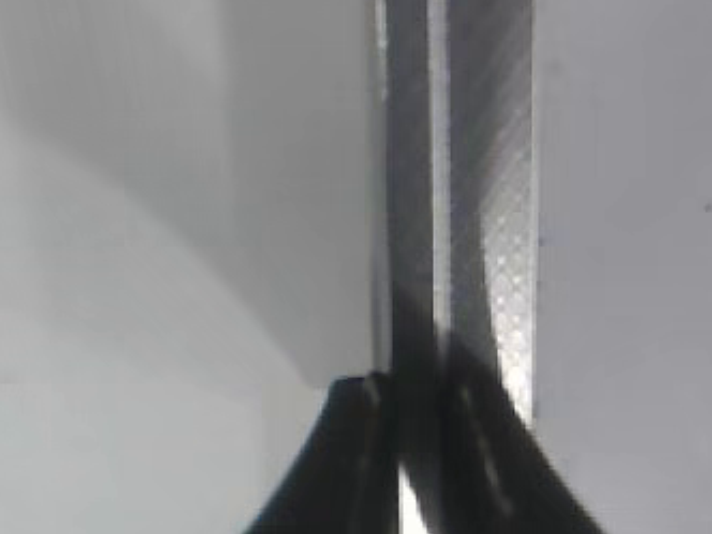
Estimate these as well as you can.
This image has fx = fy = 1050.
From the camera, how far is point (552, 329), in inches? That's 4.8 inches.
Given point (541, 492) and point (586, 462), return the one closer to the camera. Point (541, 492), it seems.
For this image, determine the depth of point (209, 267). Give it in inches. Around 5.2 inches.
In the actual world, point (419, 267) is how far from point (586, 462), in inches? Straight line: 1.5 inches.
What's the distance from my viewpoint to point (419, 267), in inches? Somewhere near 4.4 inches.
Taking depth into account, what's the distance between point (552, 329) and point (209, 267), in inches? ~1.7 inches
